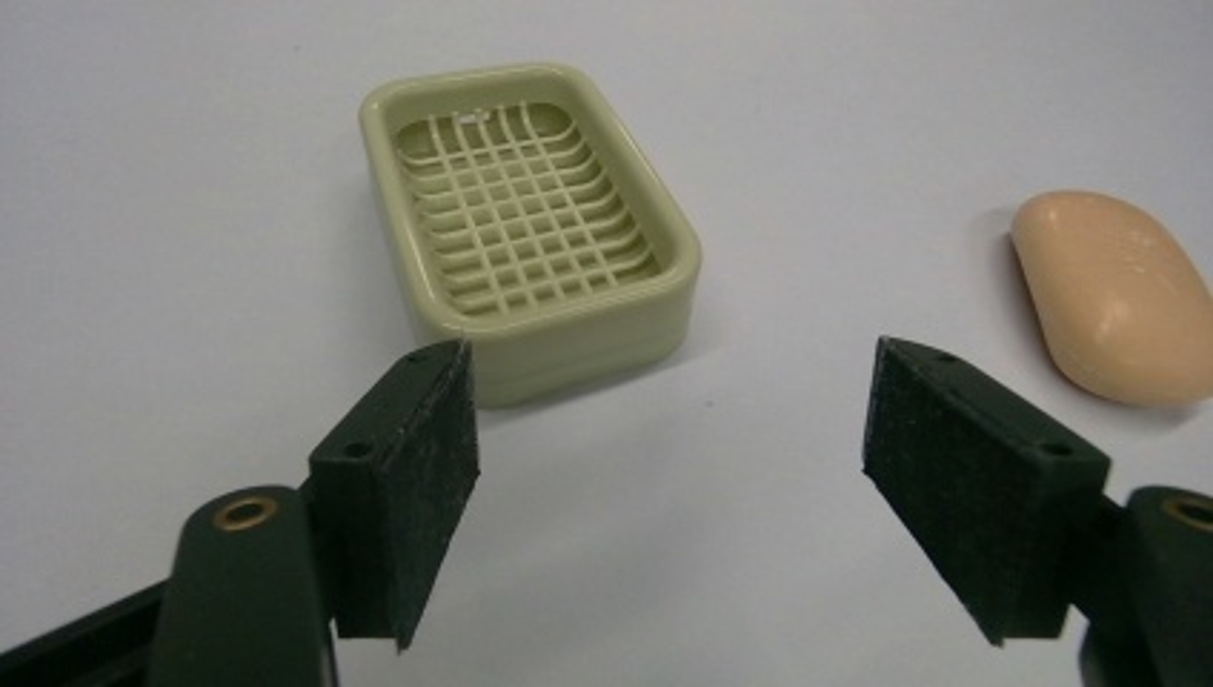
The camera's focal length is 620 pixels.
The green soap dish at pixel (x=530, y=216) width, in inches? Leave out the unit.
3.4

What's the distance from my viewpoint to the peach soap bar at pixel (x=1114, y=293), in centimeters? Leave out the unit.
19.9

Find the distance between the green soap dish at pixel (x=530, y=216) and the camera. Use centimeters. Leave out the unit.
20.9

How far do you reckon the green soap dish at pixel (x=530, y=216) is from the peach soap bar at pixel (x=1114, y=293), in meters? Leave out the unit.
0.192

